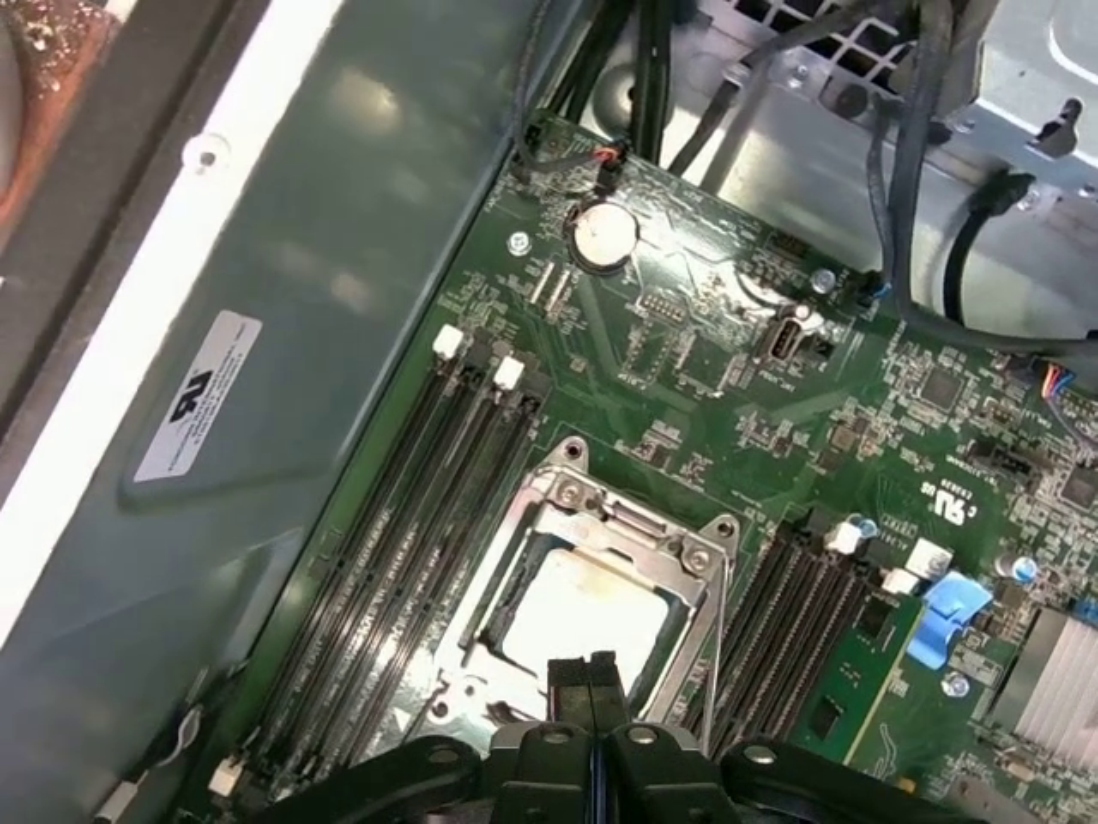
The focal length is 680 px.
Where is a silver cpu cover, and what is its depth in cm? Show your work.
Location: (585, 574)
Edges: (480, 566), (690, 671)
Size in the image = √((690 - 480)² + (671 - 566)²) = 235 px
Physical size ≈ 7.6 cm
Depth = focal length · physical size / size in the image = 680 · 7.6 / 235 = 22.0 cm
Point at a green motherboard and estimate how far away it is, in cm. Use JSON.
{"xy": [894, 433], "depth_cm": 22.4}
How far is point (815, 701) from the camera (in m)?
0.214
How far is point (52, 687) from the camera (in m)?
0.111
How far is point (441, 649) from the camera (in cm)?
21.8
